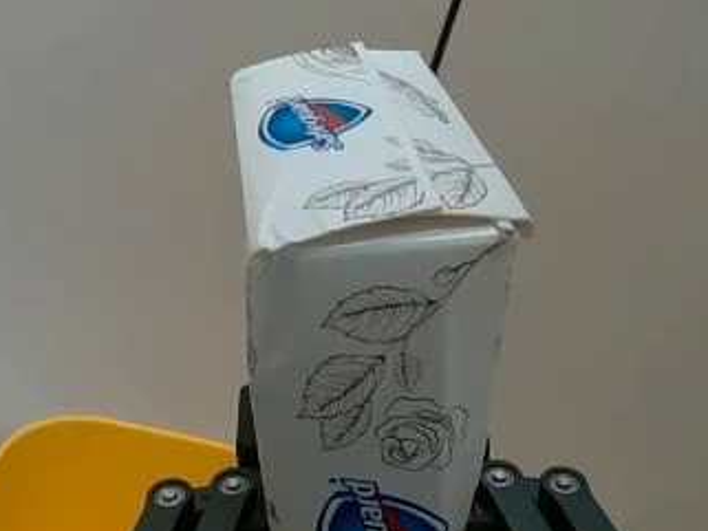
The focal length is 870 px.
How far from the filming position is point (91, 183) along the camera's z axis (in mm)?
395

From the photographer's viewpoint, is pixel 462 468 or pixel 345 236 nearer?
pixel 345 236

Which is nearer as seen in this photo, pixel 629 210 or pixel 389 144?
pixel 389 144

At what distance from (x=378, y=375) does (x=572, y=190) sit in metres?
0.300

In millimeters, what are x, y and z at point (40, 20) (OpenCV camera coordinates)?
(-132, -103, 366)

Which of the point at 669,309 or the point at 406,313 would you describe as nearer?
the point at 406,313

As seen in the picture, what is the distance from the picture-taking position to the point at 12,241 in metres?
0.407

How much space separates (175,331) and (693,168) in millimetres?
252

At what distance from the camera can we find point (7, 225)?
404mm

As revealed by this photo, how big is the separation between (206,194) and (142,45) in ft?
0.232

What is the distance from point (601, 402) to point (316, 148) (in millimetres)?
350

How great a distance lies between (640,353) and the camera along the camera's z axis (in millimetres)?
425

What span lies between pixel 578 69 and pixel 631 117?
3.2cm

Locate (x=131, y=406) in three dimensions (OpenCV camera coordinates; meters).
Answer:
(-0.115, 0.073, 0.442)

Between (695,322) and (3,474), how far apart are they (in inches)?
12.38

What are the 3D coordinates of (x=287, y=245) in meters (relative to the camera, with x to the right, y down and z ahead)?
(-0.008, -0.002, 0.105)

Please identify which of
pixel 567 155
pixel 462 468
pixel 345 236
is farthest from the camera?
pixel 567 155

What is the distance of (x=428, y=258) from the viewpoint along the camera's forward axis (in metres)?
0.105

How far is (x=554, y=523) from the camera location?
0.148 m

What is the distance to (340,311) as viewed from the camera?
10.8 cm

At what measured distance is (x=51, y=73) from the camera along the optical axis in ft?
1.230

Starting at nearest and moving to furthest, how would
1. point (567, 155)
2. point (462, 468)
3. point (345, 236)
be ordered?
point (345, 236)
point (462, 468)
point (567, 155)

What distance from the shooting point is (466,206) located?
0.107 metres
